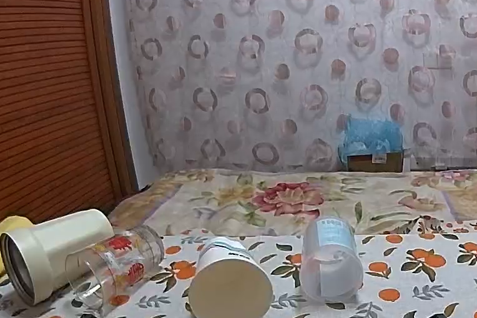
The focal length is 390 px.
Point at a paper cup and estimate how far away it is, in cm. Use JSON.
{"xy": [231, 293], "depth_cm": 32.1}
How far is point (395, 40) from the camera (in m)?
1.913
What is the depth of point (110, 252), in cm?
38.1
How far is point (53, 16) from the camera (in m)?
1.059
